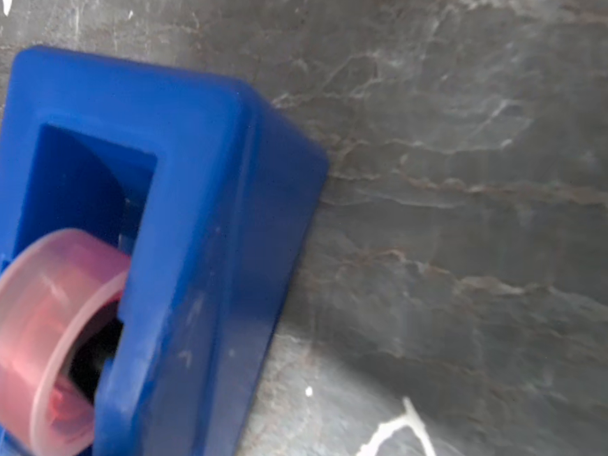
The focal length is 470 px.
**Question:** the surface at (352, 323) further than 6 cm from cam
Yes or no?
**Answer:** Yes

**Question:** Could you estimate how far the surface at (420, 311) is from the camera? Reply in plain English.
**Answer:** Maybe 13.5 cm.

**Question:** Estimate the camera's range to the surface at (521, 287). Reply in plain English.
**Answer:** It's roughly 13.1 cm from the lens.

**Question:** In this photo, does the surface at (335, 163) lie less than 30 cm from the point the shot was taken from? Yes or no?
**Answer:** Yes

**Question:** Who's closer to the camera, the surface at (67, 293) or the surface at (576, 106)? Reply in plain English.
**Answer:** It's the surface at (67, 293).

